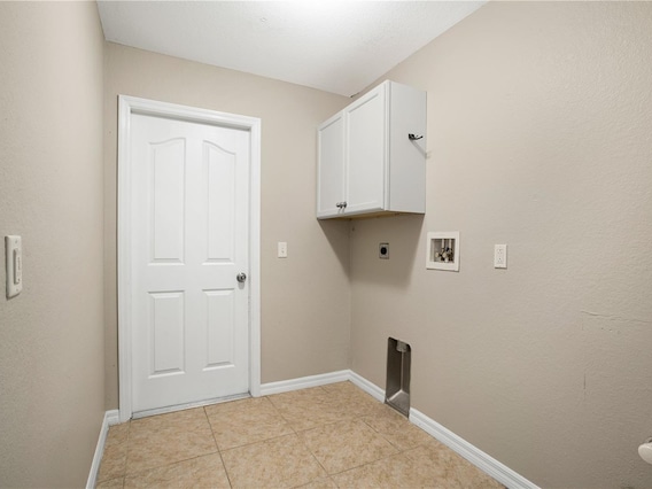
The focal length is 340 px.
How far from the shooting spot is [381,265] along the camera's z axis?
2.56 metres

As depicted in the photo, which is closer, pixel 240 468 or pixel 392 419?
pixel 240 468

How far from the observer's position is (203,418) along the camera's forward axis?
2.26m

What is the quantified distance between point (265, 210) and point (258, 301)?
690mm

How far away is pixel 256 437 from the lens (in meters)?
2.04

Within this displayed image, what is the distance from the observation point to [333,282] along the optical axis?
289cm

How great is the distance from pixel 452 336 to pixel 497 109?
1250 millimetres

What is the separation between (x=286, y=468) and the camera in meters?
1.77

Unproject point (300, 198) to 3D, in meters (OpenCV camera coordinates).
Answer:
(-0.21, -0.37, 2.75)

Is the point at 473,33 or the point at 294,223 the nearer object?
the point at 473,33

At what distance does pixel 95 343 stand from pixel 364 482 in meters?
1.55

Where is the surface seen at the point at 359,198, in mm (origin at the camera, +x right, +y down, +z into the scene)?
(222, -304, 2238)

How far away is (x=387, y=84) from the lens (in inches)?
79.7

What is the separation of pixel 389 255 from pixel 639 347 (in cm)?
144

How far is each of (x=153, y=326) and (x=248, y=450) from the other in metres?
1.04

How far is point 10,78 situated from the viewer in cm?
74

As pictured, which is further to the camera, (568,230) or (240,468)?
(240,468)

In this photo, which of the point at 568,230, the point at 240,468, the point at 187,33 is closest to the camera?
the point at 568,230

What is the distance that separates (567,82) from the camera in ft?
4.78

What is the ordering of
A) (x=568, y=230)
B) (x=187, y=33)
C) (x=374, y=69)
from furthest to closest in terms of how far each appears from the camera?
(x=374, y=69) > (x=187, y=33) > (x=568, y=230)

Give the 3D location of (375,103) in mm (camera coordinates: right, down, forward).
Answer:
(307, -864, 2104)

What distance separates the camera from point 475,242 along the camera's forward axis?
184cm

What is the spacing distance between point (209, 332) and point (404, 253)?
59.4 inches
